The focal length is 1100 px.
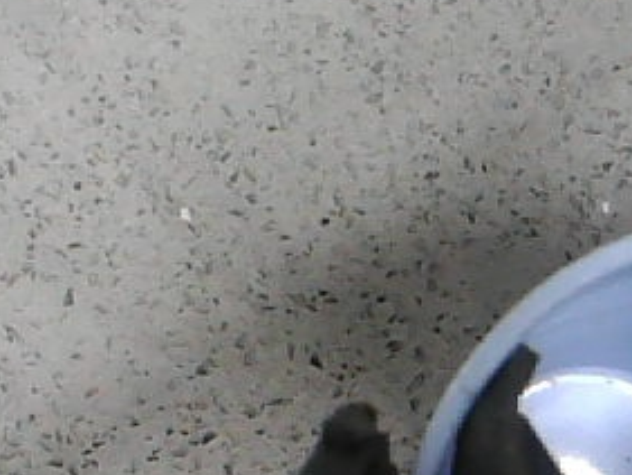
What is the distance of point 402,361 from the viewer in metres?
0.225

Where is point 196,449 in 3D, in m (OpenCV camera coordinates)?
(-0.024, 0.043, 0.227)

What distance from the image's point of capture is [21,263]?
241 millimetres

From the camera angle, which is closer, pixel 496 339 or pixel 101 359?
pixel 496 339

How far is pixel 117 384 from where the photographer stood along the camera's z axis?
9.15 inches

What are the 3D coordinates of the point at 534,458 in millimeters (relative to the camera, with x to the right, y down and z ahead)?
(21, 21, 105)

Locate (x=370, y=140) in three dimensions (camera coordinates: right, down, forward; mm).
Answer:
(12, -21, 237)

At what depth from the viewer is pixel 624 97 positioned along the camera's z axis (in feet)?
0.760

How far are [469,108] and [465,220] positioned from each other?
25 mm

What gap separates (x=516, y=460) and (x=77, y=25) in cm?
17.8

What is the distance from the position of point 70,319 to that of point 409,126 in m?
0.082

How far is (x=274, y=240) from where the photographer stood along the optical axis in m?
0.235

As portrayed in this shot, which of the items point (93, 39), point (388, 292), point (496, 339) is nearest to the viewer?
point (496, 339)

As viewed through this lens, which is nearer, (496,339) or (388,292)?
(496,339)

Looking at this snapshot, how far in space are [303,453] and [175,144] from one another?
7.2cm

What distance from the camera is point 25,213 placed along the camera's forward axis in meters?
0.243

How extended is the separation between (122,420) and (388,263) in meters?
0.063

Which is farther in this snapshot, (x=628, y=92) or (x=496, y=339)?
(x=628, y=92)

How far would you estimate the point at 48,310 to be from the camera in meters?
0.238

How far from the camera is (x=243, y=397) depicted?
0.749 feet

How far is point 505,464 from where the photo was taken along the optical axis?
0.102m

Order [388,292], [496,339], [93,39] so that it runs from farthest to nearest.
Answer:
[93,39] → [388,292] → [496,339]

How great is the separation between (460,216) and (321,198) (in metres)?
0.030
